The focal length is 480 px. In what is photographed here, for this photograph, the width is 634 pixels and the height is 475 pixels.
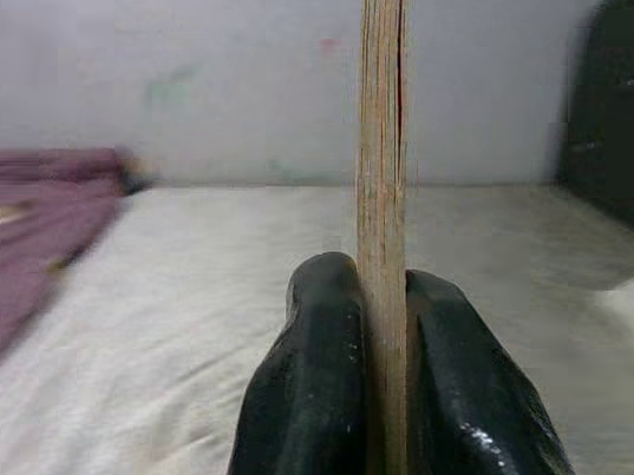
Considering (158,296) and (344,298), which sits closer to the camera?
(344,298)

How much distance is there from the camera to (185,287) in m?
0.889

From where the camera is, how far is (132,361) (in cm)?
69.8

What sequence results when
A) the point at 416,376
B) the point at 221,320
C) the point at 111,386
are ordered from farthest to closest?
1. the point at 221,320
2. the point at 111,386
3. the point at 416,376

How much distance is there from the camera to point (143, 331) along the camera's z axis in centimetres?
76.5

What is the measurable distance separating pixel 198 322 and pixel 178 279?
0.498ft

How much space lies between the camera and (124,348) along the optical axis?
724mm

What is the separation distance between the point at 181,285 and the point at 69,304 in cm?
18.4

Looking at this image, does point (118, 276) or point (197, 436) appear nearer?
point (197, 436)

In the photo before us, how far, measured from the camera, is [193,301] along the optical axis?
2.768 ft

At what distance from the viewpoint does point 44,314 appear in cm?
81.2

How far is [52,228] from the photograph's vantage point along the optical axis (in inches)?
41.57

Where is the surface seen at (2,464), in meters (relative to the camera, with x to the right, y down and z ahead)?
(-0.344, 0.250, 0.538)

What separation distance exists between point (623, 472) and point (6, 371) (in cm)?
79.5

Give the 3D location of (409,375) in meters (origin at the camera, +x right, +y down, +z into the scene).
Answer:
(0.014, 0.020, 0.070)

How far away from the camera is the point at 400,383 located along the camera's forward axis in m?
0.071

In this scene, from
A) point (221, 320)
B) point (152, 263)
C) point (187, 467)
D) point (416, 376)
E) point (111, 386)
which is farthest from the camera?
point (152, 263)

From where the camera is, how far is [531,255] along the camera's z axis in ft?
3.328

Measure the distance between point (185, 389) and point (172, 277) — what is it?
1.052 ft

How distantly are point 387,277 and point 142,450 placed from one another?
0.572 metres

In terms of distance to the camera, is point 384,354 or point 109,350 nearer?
point 384,354

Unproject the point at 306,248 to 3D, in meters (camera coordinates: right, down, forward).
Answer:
(-0.022, 0.023, 1.038)

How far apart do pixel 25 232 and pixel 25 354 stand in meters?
0.412
